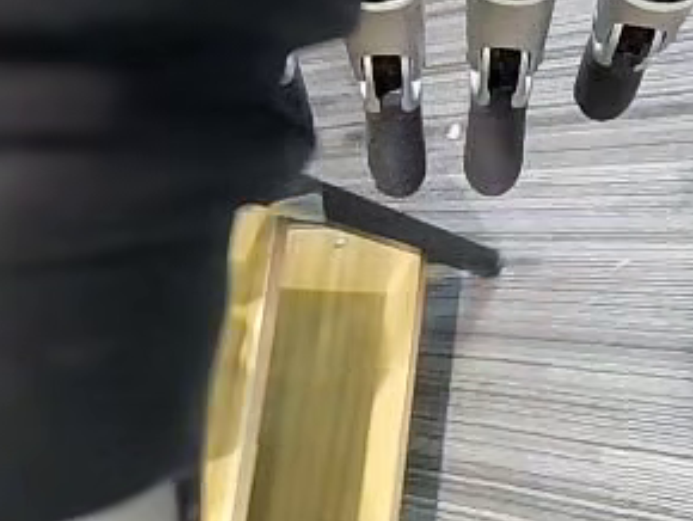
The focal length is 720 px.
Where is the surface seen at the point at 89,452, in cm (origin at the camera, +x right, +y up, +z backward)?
(-1.7, -1.3, -5.4)

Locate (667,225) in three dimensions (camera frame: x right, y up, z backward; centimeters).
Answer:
(26.5, 2.8, -56.6)

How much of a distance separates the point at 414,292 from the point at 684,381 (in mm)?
228

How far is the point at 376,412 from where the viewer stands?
609 millimetres

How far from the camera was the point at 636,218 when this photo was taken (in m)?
0.583

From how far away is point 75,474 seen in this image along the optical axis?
54 mm

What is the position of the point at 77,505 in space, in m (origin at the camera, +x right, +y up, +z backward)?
(-0.018, -0.017, -0.055)

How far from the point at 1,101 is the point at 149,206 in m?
0.011

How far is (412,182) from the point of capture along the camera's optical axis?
174 mm

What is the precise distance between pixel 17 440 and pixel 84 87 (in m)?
0.023

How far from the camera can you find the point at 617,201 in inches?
23.41

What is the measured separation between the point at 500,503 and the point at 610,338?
17.3 cm

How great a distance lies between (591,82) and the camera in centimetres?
15.3

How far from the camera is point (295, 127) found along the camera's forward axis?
0.203ft

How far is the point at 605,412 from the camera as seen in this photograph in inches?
22.91

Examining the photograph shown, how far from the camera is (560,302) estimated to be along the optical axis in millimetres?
619

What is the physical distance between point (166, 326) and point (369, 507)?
0.578 metres
